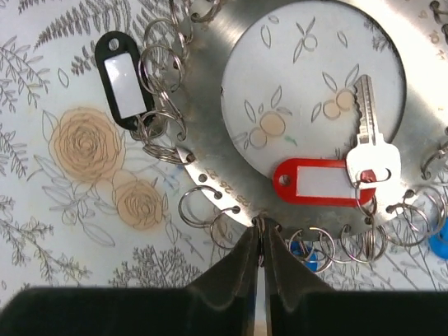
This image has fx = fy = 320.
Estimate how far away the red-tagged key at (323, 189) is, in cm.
15.6
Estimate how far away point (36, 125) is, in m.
0.17
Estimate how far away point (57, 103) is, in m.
0.17
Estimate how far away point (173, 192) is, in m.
0.17
